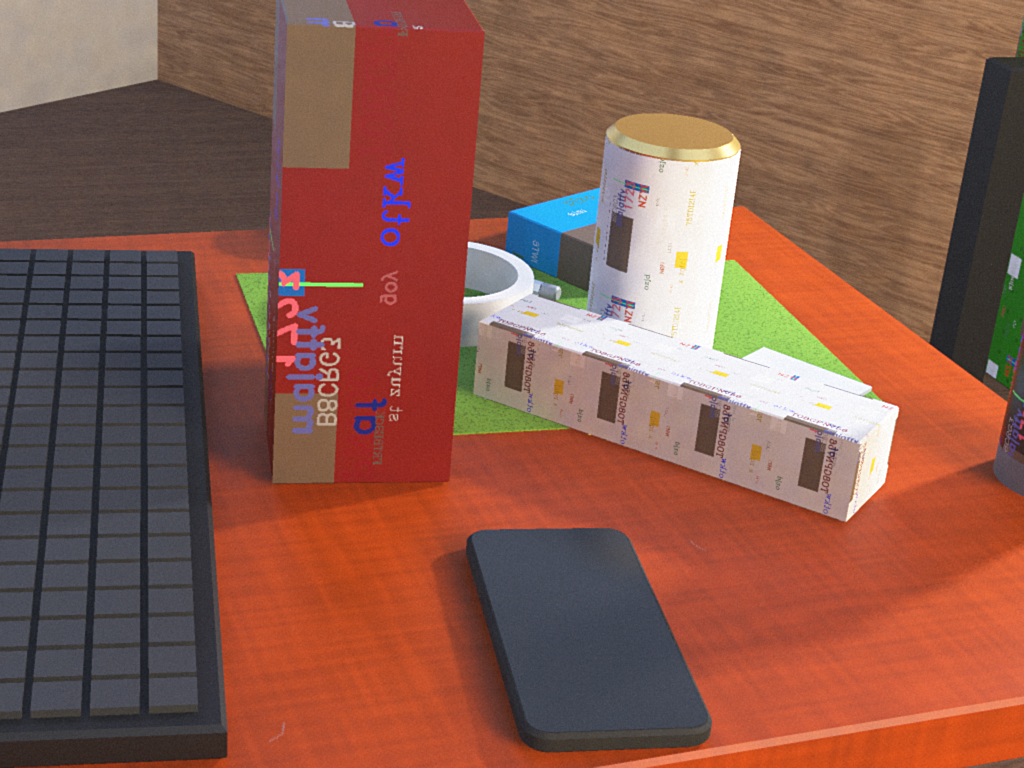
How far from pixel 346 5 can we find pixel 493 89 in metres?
3.155

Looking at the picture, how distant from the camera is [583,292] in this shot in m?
1.003

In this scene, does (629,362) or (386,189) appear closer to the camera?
(386,189)

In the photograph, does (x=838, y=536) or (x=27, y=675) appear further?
(x=838, y=536)

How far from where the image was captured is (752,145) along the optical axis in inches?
136.98

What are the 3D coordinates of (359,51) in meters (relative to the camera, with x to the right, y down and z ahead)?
(-0.059, -0.129, 0.697)

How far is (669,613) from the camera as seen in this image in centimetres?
70.6

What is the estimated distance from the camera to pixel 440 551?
0.734 m

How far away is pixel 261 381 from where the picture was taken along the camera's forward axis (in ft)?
2.840

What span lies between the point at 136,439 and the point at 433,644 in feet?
0.578

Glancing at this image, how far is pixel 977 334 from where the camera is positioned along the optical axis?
105.45 inches

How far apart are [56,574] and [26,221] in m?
3.004

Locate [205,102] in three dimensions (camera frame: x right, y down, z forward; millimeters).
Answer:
(-744, -683, 4356)

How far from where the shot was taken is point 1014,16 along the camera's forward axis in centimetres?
308.1

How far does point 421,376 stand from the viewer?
762 mm

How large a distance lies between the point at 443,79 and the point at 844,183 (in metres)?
2.762

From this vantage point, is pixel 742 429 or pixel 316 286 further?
pixel 742 429

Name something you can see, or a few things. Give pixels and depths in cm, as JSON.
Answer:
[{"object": "box", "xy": [687, 404], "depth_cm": 80.7}]
